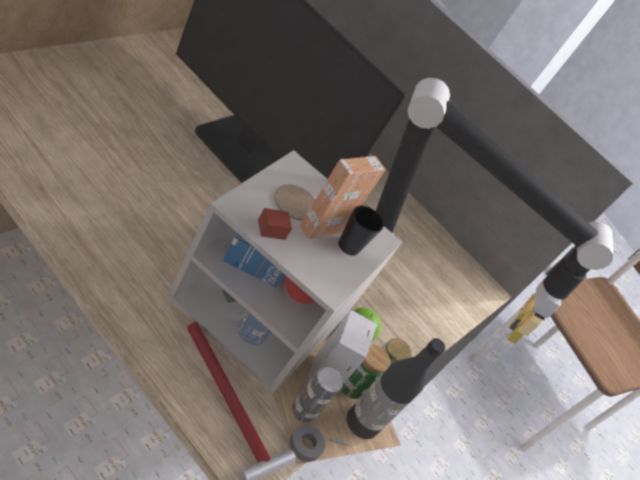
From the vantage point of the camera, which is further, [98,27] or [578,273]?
[98,27]

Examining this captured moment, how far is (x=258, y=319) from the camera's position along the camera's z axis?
1.36 meters

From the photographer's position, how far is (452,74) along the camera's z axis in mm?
1873

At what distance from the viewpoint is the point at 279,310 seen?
138.5 centimetres

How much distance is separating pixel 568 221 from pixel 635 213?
2.71 meters

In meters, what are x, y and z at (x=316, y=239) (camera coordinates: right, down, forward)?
(-0.007, -0.001, 1.346)

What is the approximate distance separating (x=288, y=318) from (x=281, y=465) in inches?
10.63

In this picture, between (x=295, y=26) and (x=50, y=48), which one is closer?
(x=295, y=26)

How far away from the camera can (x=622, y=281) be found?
11.972 ft

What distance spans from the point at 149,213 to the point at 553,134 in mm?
976

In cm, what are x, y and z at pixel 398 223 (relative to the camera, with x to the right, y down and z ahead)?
(21.4, -4.5, 196.9)

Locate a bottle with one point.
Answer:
[392,392]

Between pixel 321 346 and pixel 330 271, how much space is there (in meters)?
0.32

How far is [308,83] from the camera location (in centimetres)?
166.1

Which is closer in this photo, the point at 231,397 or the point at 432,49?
the point at 231,397

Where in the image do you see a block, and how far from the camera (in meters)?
(274, 224), 1.273 meters

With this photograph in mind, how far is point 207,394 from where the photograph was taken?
137.9 centimetres

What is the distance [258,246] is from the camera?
1.27m

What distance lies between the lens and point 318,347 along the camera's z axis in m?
1.57
